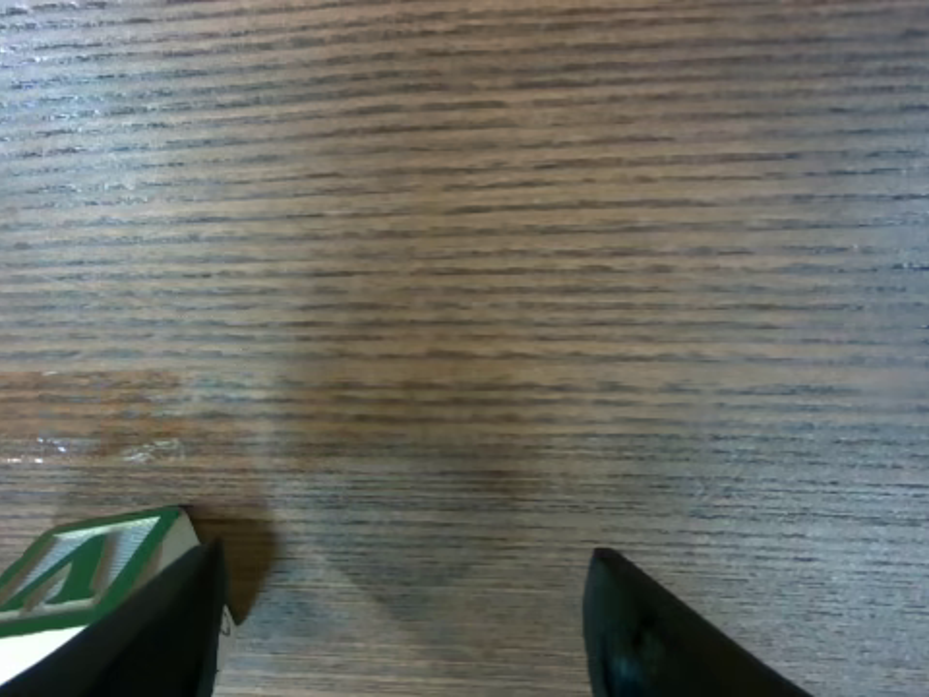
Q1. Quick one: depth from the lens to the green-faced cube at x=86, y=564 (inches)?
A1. Approx. 4.1 inches

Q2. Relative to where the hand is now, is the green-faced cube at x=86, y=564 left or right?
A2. Left

